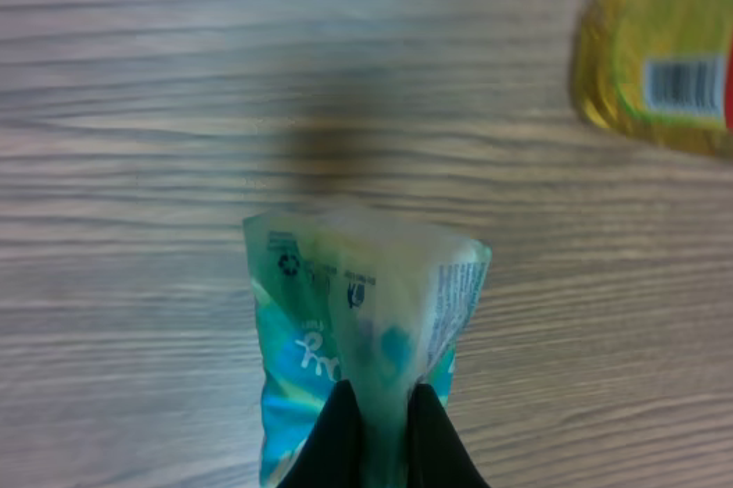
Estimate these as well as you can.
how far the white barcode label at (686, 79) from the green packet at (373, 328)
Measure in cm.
about 11.5 cm
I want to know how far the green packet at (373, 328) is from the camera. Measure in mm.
about 83 mm
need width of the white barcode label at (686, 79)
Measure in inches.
about 0.6 in
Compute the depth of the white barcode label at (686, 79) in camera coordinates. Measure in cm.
about 12.7 cm
